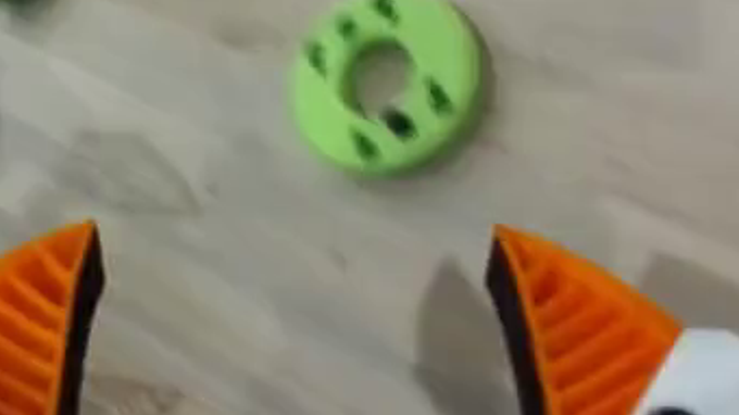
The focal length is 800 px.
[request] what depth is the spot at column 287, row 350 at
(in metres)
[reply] Roughly 0.389 meters from the viewpoint.
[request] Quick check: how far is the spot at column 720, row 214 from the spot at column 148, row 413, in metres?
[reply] 0.292 meters or so.
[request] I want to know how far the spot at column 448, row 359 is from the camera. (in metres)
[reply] Somewhere near 0.358 meters.
